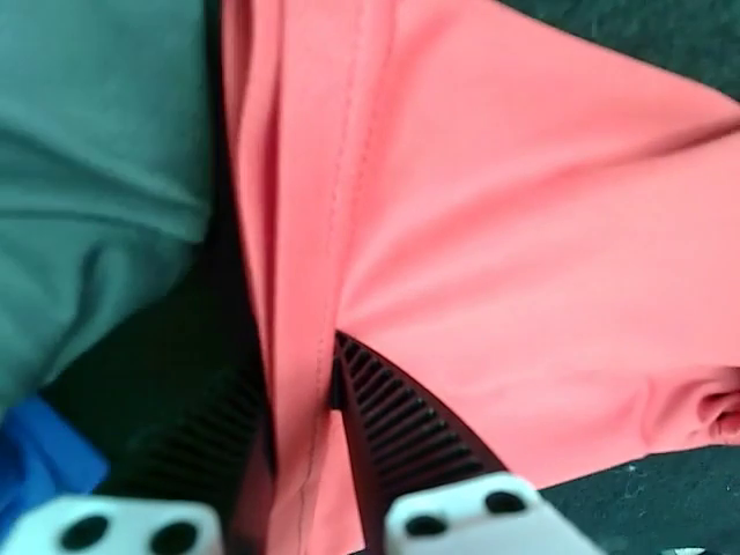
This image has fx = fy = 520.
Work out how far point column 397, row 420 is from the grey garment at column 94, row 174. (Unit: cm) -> 7.8 centimetres
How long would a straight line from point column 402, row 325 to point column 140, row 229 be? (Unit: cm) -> 7.0 centimetres
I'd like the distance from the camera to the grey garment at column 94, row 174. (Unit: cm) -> 10.8 centimetres
